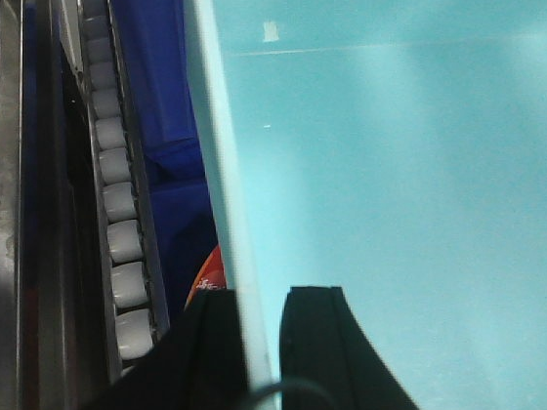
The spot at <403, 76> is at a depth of 246mm.
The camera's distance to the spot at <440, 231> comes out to 222mm.
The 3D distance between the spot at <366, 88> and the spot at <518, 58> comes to 89mm.
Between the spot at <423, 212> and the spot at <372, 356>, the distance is 150mm.
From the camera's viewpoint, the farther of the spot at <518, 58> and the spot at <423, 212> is the spot at <518, 58>.
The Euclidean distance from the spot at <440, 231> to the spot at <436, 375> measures 61mm.
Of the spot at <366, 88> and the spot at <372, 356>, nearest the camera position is the spot at <372, 356>.
